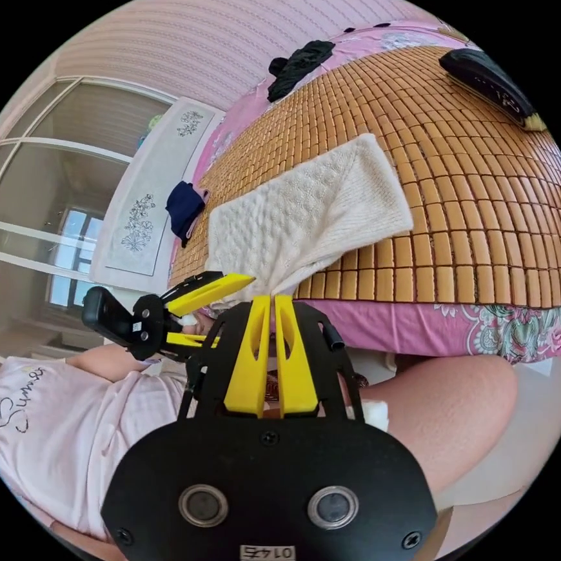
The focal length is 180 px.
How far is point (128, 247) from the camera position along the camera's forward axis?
73.9 centimetres

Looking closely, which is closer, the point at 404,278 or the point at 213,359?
the point at 213,359

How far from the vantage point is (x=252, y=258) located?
30.8cm

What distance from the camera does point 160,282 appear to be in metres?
0.85

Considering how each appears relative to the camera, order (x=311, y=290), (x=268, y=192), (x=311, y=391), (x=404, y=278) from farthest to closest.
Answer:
(x=268, y=192)
(x=311, y=290)
(x=404, y=278)
(x=311, y=391)

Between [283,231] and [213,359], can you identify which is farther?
[283,231]

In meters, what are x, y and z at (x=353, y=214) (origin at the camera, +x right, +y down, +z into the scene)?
(0.071, -0.064, 0.163)

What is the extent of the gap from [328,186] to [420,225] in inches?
4.44

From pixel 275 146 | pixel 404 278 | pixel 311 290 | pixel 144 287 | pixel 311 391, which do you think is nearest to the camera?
pixel 311 391

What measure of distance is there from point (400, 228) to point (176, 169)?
127.4 centimetres

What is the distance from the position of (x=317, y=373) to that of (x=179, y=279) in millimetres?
767

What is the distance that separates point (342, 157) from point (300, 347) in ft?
0.71

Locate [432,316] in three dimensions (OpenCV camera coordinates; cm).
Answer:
(14.3, 3.0, 13.3)

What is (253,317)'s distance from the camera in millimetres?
95

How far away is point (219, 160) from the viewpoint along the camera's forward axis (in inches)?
28.83

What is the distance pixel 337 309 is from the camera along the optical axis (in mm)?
197

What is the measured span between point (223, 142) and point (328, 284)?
3.386ft

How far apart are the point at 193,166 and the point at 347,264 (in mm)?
1259

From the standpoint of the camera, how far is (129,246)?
2.440 feet

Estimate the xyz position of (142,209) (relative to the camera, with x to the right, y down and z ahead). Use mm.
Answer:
(-758, -415, 788)

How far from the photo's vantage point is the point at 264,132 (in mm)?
467

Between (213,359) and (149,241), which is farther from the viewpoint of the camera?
(149,241)

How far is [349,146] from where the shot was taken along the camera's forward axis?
17.7 centimetres
